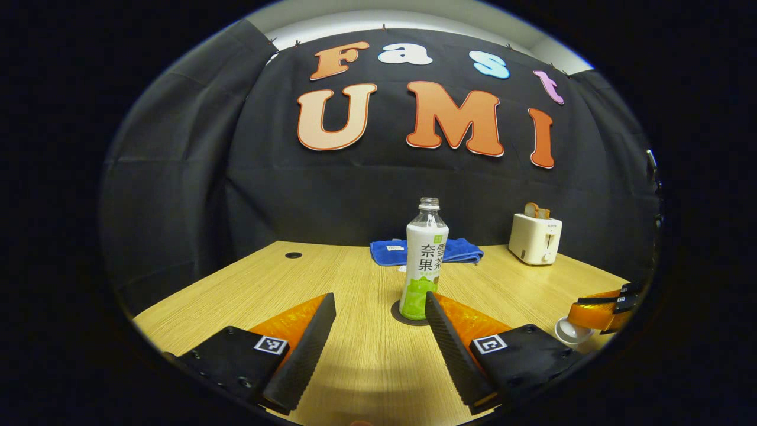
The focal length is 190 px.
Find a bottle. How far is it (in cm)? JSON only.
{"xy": [427, 228], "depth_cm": 24.7}
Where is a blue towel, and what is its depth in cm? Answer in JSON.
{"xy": [387, 250], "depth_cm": 60.4}
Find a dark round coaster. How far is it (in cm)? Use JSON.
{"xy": [400, 318], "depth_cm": 28.8}
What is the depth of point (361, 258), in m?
0.604
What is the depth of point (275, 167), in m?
0.653
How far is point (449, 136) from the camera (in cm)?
57.5
